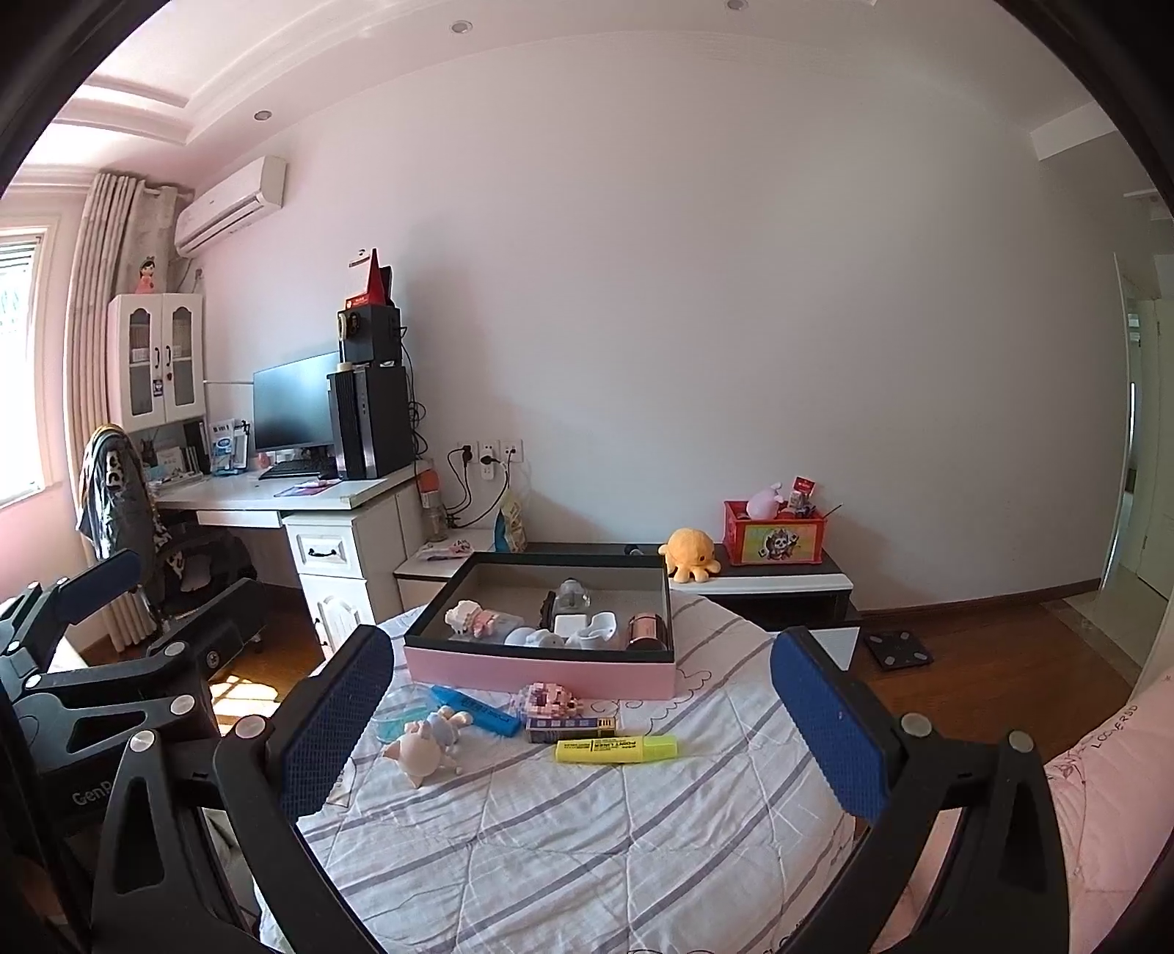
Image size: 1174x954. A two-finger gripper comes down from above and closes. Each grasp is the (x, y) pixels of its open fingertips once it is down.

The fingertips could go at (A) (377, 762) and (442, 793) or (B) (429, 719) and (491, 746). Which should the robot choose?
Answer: B

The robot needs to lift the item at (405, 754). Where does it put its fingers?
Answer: [[396, 727], [467, 757]]

